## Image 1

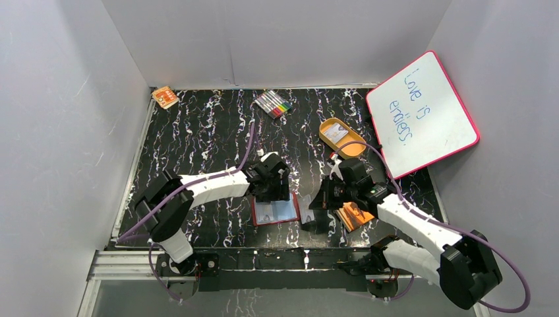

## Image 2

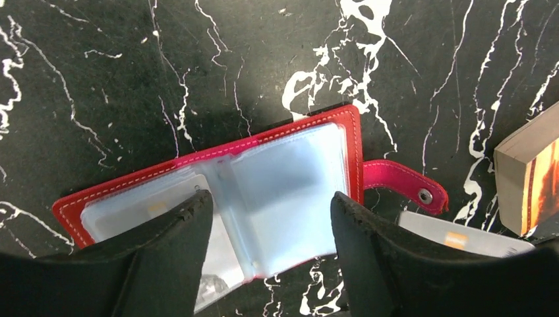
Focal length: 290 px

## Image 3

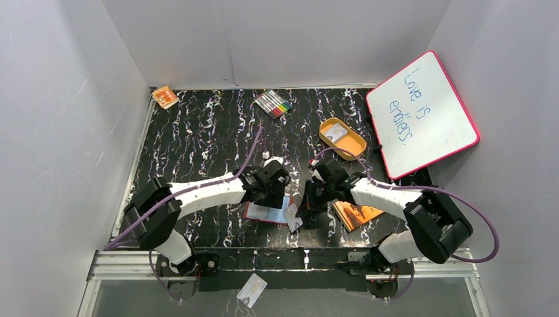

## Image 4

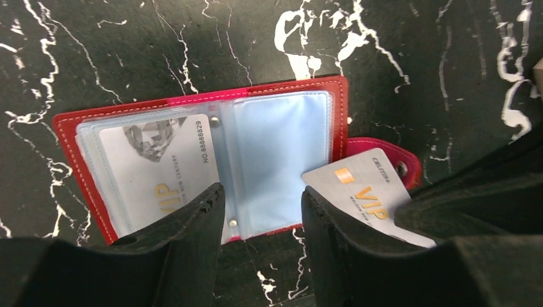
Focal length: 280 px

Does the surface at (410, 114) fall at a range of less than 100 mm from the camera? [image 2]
No

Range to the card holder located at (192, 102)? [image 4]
I'd estimate 148 mm.

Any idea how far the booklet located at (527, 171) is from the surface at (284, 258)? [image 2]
roughly 184 mm

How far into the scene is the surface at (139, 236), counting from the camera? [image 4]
Around 77 mm.

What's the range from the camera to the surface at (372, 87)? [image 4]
Estimated at 169 mm.

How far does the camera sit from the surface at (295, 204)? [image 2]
I'd say 164 mm.

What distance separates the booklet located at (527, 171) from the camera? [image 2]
201 mm, roughly.

